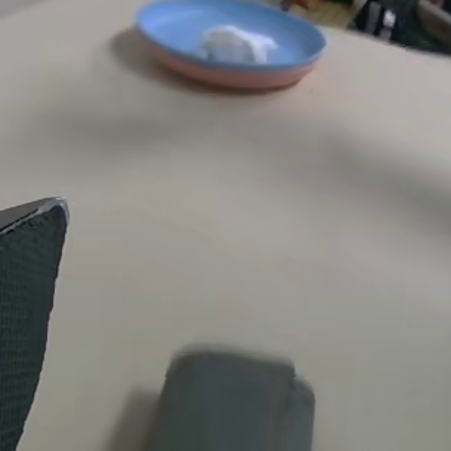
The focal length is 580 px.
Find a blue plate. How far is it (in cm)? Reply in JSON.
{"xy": [197, 17], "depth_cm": 66.2}
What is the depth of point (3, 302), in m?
0.075
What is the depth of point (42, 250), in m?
0.091
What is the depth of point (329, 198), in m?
0.402
